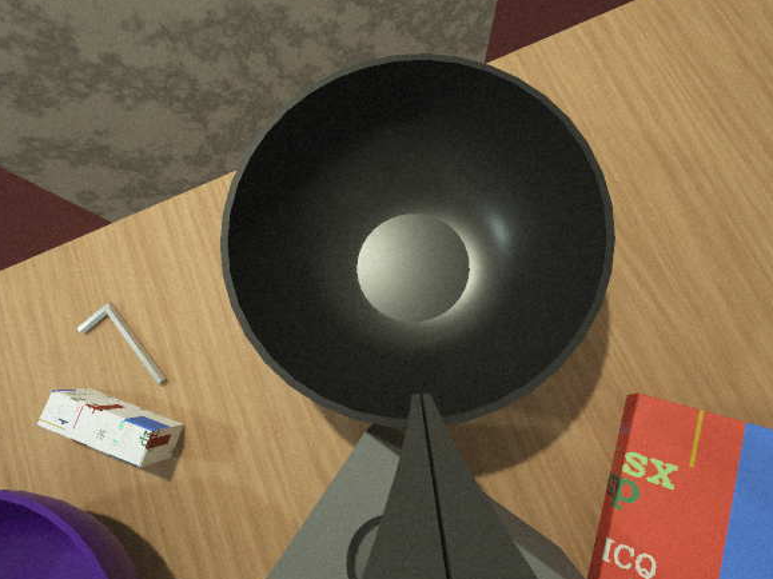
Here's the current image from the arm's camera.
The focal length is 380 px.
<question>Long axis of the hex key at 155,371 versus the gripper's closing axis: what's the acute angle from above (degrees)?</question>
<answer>49</answer>
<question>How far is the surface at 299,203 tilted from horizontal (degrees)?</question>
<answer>59</answer>
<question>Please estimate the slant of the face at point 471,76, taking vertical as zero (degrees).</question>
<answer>9</answer>
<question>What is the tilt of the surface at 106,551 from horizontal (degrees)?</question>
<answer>72</answer>
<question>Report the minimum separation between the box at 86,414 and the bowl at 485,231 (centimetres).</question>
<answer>8</answer>
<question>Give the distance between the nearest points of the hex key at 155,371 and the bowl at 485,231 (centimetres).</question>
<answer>8</answer>
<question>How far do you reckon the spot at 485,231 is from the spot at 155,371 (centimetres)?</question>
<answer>19</answer>
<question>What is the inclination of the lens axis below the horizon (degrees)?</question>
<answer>76</answer>
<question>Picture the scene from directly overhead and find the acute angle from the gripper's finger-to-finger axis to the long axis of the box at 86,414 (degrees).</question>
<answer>19</answer>
